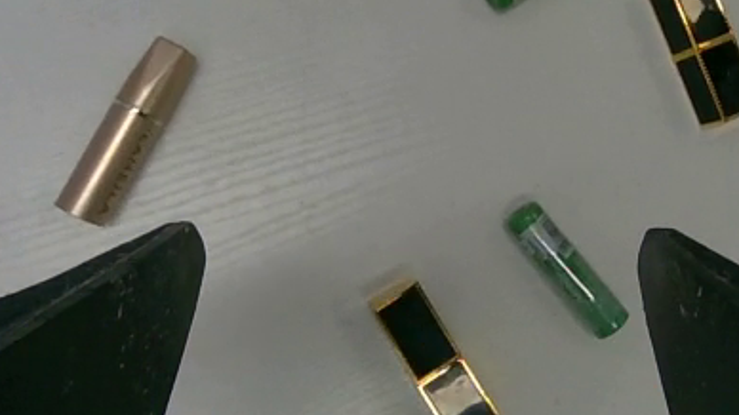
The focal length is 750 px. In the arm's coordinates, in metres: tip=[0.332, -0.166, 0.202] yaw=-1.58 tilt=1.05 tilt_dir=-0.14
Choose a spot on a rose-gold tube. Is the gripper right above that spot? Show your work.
Rose-gold tube: pixel (126, 130)
Where the gripper would land: (341, 256)
Offset right in the image: about -0.087 m
Offset up in the image: about 0.048 m
Image right, in the arm's axes = (cos(yaw), sin(yaw)) = (cos(-1.58), sin(-1.58)) = (-0.009, -1.000)
Image up, in the arm's axes = (-sin(yaw), cos(yaw)) = (1.000, -0.009)
Move = offset right * image right + offset up * image up = -0.087 * (-0.009, -1.000) + 0.048 * (1.000, -0.009) = (0.049, 0.087) m
Target = tip + move = (0.332, -0.166) + (0.049, 0.087) = (0.381, -0.079) m
Distance to move = sqrt(0.049^2 + 0.087^2) = 0.100 m
Lined up (within 0.02 m)? 0.100 >= 0.02, so no
